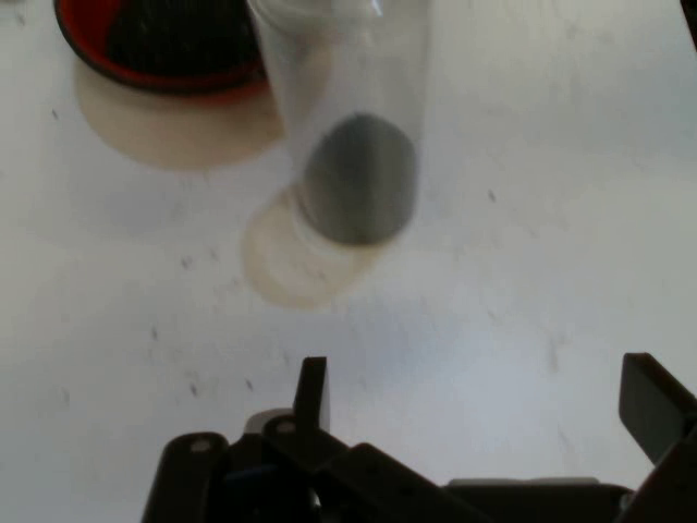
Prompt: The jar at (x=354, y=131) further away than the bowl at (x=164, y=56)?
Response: Nope.

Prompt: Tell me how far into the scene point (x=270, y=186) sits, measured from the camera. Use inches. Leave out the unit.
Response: 14.7

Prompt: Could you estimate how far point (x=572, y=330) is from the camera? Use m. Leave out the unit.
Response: 0.328

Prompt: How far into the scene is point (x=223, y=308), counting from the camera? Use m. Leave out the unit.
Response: 0.346

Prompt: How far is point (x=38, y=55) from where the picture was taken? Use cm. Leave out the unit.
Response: 41.7

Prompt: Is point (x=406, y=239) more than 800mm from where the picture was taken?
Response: Nope.

